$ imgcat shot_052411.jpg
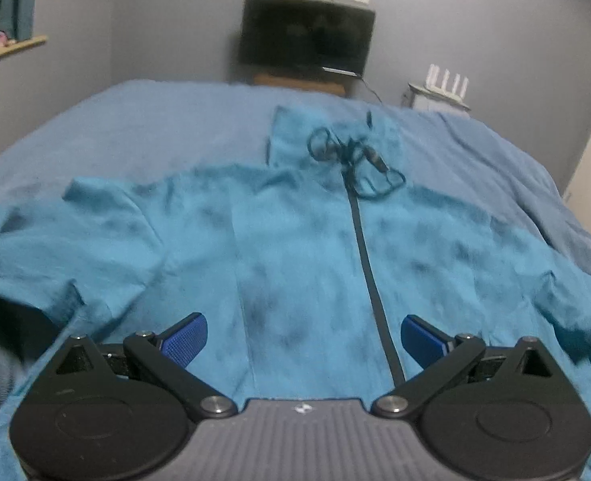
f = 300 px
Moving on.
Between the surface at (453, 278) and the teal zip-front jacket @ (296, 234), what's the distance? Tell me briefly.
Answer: 0.223 m or so.
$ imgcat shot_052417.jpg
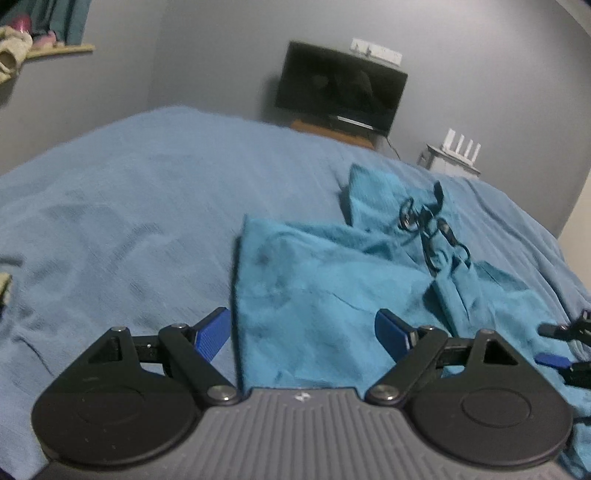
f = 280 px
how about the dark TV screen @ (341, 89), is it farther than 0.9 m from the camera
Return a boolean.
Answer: true
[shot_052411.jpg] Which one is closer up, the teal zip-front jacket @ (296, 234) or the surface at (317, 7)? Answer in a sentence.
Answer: The nearer one is the teal zip-front jacket @ (296, 234).
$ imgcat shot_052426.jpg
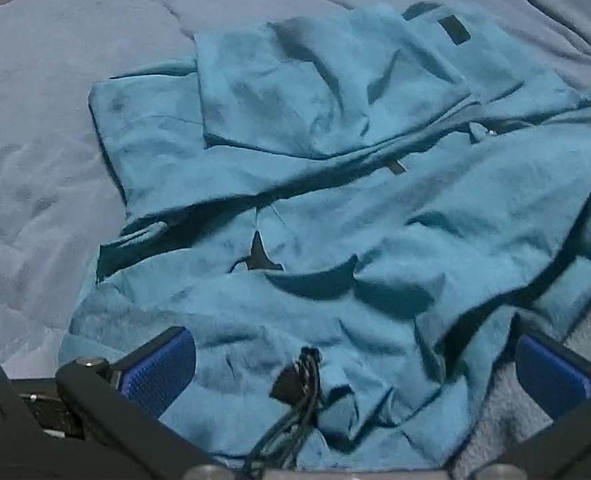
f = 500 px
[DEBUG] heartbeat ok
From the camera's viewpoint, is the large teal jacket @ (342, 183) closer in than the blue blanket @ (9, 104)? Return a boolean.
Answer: true
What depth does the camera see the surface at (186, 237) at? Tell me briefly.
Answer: 0.501 m.
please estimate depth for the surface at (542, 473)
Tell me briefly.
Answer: Around 0.059 m.
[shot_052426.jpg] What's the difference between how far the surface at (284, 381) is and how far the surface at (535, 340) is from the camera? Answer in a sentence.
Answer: I'd say 0.080 m.
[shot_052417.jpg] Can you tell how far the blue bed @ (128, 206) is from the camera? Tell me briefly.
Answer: 0.368 m or so.
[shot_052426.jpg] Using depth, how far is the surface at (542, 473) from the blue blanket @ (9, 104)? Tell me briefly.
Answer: About 0.889 m.
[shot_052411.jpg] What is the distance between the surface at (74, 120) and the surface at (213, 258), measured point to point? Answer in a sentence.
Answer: I'd say 0.720 m.
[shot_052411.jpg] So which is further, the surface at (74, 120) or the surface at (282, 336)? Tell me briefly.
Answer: The surface at (74, 120).
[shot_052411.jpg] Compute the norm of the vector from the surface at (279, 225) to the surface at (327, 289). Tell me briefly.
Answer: Estimated: 0.111 m.
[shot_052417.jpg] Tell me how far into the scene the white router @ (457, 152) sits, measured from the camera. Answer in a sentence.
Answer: The depth is 1.623 m.
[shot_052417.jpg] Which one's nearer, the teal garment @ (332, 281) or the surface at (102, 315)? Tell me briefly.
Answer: The surface at (102, 315), I think.
